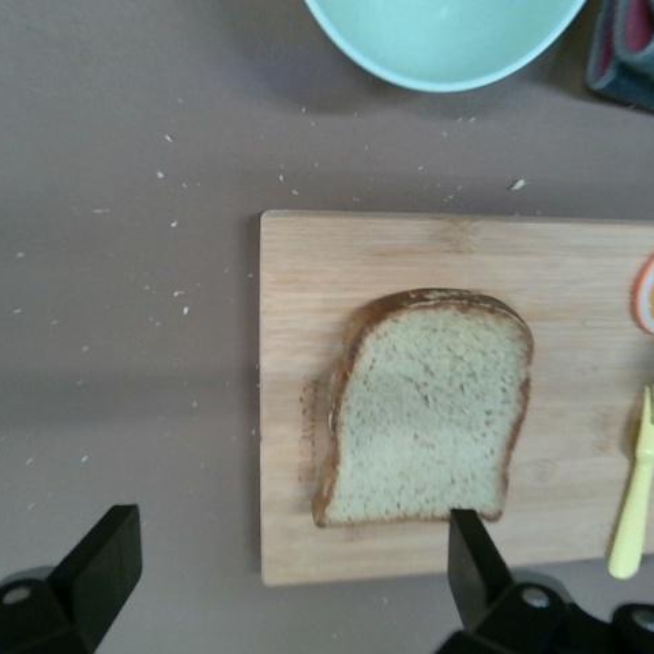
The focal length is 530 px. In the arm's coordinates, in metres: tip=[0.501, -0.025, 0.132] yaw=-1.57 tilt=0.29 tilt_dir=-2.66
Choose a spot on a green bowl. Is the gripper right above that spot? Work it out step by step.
Green bowl: at (447, 36)
Spot straight below the gripper: (278, 360)
Error right in the picture ≈ 0.076 m
Error up in the picture ≈ 0.148 m
Picture right, in the arm's axes = (cos(yaw), sin(yaw)) = (cos(-1.57), sin(-1.57)) = (0.001, -1.000)
Picture up, in the arm's axes = (-sin(yaw), cos(yaw)) = (1.000, 0.001)
Move = error right × picture right + error up × picture up = 0.076 × (0.001, -1.000) + 0.148 × (1.000, 0.001) = (0.148, -0.076) m
Goal = tip + move = (0.501, -0.025) + (0.148, -0.076) = (0.649, -0.101) m
Distance to move = √(0.148² + (-0.076)²) = 0.166 m
Lined up (within 0.02 m)? 0.166 ≥ 0.02, so no
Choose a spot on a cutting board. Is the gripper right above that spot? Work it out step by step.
Cutting board: at (577, 274)
Spot straight below the gripper: (278, 360)
Error right in the picture ≈ 0.161 m
Error up in the picture ≈ 0.038 m
Picture right, in the arm's axes = (cos(yaw), sin(yaw)) = (cos(-1.57), sin(-1.57)) = (0.001, -1.000)
Picture up, in the arm's axes = (-sin(yaw), cos(yaw)) = (1.000, 0.001)
Move = error right × picture right + error up × picture up = 0.161 × (0.001, -1.000) + 0.038 × (1.000, 0.001) = (0.038, -0.161) m
Goal = tip + move = (0.501, -0.025) + (0.038, -0.161) = (0.539, -0.186) m
Distance to move = √(0.038² + (-0.161)²) = 0.165 m
Lined up (within 0.02 m)? 0.165 ≥ 0.02, so no
